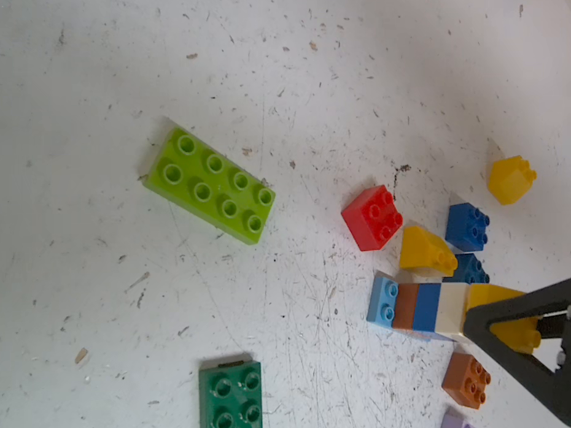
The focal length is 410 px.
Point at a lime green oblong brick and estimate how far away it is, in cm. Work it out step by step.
Pixel: (196, 178)
Edges: (159, 154), (268, 217)
Size in the image = √((268 - 159)² + (217 - 154)²) = 126 px
True size ≈ 6.3 cm
Depth = focal length × true size / size in the image = 410 × 6.3 / 126 = 20.5 cm
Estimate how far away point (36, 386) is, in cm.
16.9
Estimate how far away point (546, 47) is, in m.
0.533
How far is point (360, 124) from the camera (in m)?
0.301
